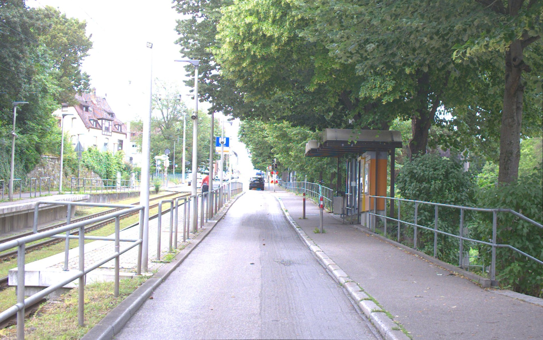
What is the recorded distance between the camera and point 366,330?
9113 mm

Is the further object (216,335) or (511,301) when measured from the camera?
(511,301)

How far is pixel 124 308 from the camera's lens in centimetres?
1006

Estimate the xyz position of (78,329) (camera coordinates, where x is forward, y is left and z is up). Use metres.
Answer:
(8.73, 1.73, -1.45)

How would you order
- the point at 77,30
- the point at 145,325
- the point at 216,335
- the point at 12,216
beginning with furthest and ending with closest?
the point at 77,30 → the point at 12,216 → the point at 145,325 → the point at 216,335

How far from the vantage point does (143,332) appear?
29.4 feet

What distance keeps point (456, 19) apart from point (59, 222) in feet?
113

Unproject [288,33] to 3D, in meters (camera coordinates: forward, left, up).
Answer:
(22.08, -0.42, 3.00)

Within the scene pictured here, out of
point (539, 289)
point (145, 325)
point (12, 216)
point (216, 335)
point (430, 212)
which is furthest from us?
point (12, 216)

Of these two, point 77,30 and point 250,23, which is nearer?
point 250,23

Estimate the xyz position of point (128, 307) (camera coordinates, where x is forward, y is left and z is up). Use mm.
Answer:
(9954, 1448, -1434)

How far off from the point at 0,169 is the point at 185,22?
1822cm

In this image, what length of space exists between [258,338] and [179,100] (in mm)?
32931

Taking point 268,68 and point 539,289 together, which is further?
point 268,68

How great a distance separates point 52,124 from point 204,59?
27.9 meters

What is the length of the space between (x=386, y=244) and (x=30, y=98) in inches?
1131

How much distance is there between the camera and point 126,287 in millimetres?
11858

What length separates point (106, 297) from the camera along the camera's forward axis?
35.1 ft

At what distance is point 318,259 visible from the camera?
17.7 meters

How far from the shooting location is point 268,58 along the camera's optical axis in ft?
74.2

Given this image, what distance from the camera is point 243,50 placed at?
2303 cm

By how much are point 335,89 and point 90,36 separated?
54901 mm

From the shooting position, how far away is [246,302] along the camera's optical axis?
10836mm
